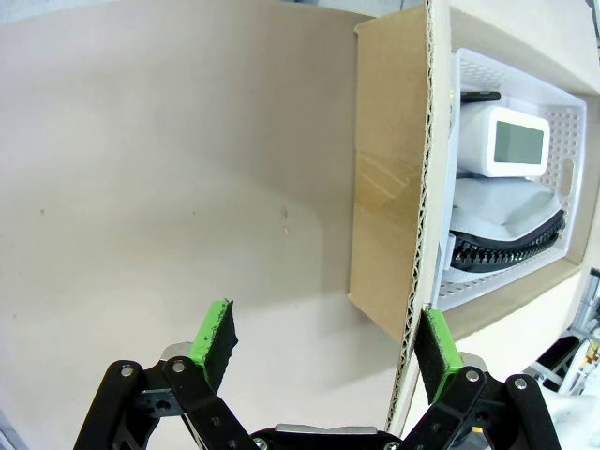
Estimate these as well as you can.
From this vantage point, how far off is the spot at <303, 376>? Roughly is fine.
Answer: 33 cm.
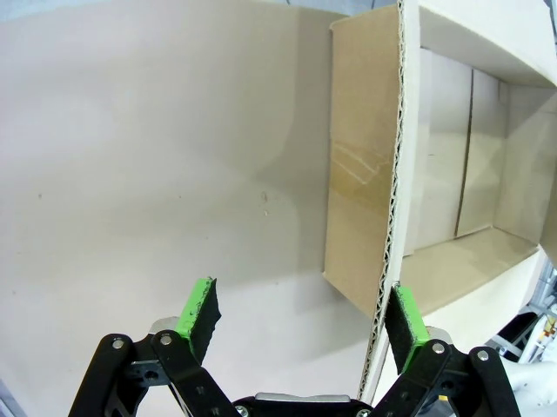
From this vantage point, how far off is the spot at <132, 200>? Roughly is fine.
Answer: 23 cm.
